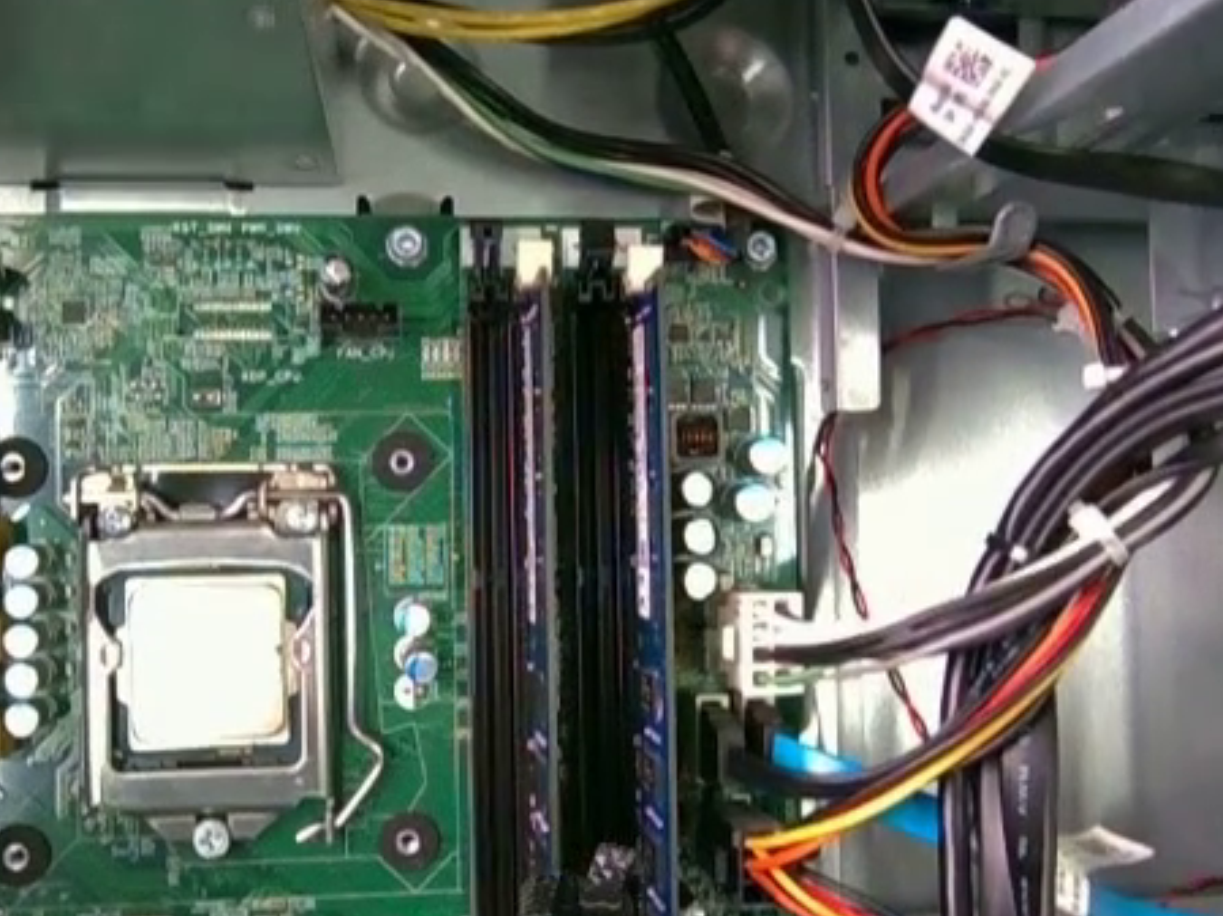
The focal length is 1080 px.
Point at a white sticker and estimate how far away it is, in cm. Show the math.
Position in the image: (968, 82)
Endpoints: (927, 62), (1006, 110)
Apparent size = √((1006 − 927)² + (110 − 62)²) = 92 px
Physical size ≈ 1.3 cm
Distance from the camera = focal length × physical size ÷ apparent size = 1080 × 1.3 ÷ 92 = 15.3 cm
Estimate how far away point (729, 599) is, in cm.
20.5
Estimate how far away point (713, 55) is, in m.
0.235
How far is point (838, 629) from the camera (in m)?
0.185
